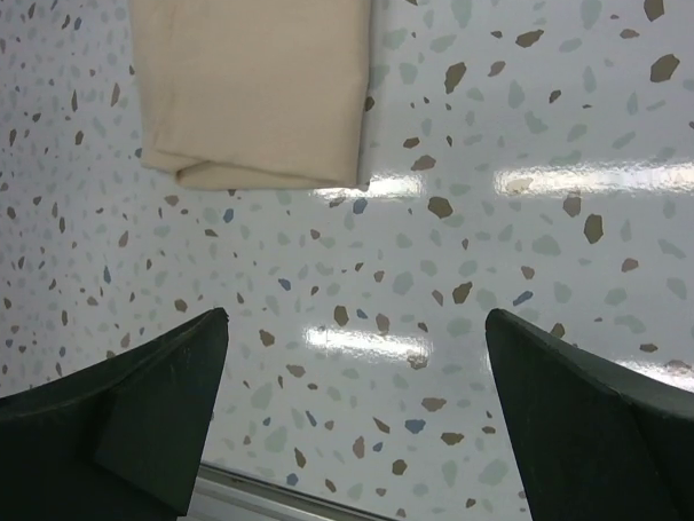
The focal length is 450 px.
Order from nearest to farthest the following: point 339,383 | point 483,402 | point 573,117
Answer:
point 573,117
point 483,402
point 339,383

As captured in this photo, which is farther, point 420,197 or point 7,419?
point 420,197

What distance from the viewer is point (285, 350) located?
1.422 feet

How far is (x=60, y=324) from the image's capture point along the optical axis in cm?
58.9

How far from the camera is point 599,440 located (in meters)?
0.08

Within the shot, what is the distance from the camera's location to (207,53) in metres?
0.41

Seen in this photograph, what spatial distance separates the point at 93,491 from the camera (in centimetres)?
7.5

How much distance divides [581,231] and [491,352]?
21.6cm

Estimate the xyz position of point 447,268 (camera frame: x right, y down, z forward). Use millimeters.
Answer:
(80, 6, 359)

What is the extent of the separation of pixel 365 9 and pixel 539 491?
14.14 inches

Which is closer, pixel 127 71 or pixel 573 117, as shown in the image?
pixel 573 117

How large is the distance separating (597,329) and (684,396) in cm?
27.0

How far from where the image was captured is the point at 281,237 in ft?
1.41

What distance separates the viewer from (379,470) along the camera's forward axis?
394mm

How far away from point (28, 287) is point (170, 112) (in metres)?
0.38

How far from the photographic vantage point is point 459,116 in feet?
1.15

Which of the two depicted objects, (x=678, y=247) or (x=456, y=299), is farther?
(x=456, y=299)

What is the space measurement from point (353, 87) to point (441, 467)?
12.65 inches

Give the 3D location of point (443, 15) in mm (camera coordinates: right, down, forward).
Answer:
(76, -193, 351)

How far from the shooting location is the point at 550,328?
327mm

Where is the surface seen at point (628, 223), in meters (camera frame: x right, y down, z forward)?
(0.193, -0.025, 0.302)

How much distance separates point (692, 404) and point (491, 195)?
0.29 m

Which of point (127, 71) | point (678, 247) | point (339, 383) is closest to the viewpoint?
point (678, 247)
